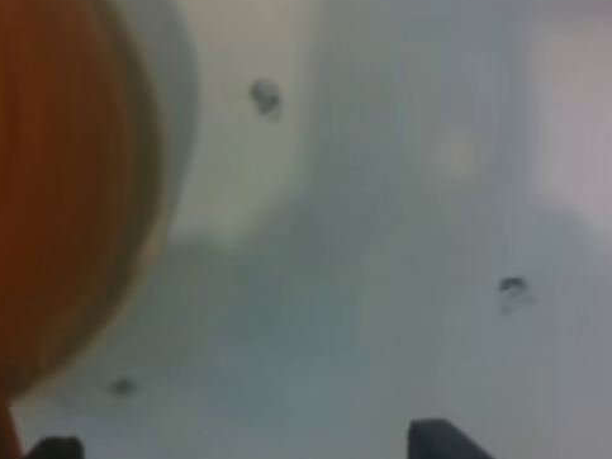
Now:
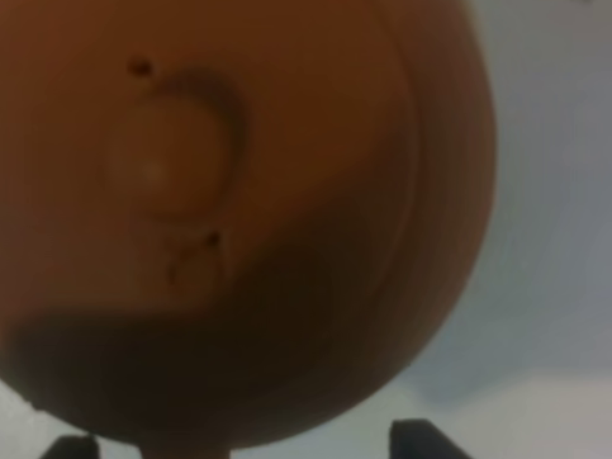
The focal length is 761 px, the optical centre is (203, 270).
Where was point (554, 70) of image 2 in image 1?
[248, 178]
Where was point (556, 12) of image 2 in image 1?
[250, 127]
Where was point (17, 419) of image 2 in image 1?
out of view
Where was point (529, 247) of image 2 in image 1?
[226, 341]
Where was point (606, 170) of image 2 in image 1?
[295, 273]
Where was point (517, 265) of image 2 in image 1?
[216, 358]
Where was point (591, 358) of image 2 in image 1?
[285, 454]
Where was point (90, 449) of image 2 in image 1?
on the gripper
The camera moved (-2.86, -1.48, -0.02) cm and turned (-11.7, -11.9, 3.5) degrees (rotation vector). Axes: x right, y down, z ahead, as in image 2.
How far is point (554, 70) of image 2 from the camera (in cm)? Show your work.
Match in image 1: (248, 178)
Lens distortion: small
With the camera's turn undone = (248, 178) rotated by (11.7, 11.9, -3.5) degrees = (406, -1)
Disparity in x = 406 - 554 = -148 px
Pixels from centre = 406 - 203 = 203 px
Depth = (focal length * move right - pixels from centre * move ahead) / disparity = (761 * (-2.86) - 203 * (-0.02)) / (-148) = (-2176.46 - (-4.06)) / (-148) = -2172.4 / (-148) = 14.7 cm
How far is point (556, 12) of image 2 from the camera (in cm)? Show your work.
Match in image 1: (250, 127)
Lens distortion: small
With the camera's turn undone = (250, 127) rotated by (11.7, 11.9, -3.5) degrees = (407, -60)
Disparity in x = 407 - 556 = -149 px
Pixels from centre = 407 - 203 = 204 px
Depth = (focal length * move right - pixels from centre * move ahead) / disparity = (761 * (-2.86) - 204 * (-0.02)) / (-149) = (-2176.46 - (-4.08)) / (-149) = -2172.38 / (-149) = 14.6 cm
